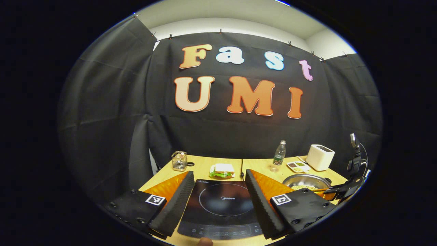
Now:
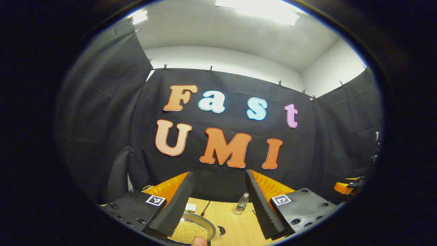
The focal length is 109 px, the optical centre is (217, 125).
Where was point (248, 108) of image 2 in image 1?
[266, 60]
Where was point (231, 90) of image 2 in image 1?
[247, 45]
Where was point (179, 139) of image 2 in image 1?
[202, 92]
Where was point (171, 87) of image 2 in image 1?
[183, 49]
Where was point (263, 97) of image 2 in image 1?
[278, 52]
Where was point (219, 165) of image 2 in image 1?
[248, 114]
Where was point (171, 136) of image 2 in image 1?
[193, 91]
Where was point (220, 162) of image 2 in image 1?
[248, 111]
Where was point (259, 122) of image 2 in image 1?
[279, 71]
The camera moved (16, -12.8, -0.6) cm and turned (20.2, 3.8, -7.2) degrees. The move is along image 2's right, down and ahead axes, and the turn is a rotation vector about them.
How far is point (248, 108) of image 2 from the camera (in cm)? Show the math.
Match in image 1: (266, 60)
Lens distortion: too large to triangulate
Depth by eye: about 92.3 cm
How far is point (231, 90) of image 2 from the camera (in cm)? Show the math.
Match in image 1: (247, 45)
Lens distortion: too large to triangulate
Depth by eye: about 98.5 cm
